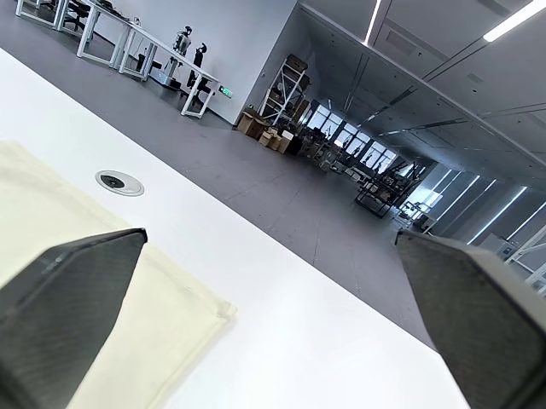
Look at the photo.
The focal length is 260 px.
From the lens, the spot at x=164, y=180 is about 43.0 cm away.
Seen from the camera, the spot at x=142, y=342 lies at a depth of 19.9 cm.
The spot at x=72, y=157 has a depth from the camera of 34.6 cm.
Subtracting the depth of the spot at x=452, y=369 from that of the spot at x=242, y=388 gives 14.5 cm.
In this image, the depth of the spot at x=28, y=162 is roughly 29.2 cm.
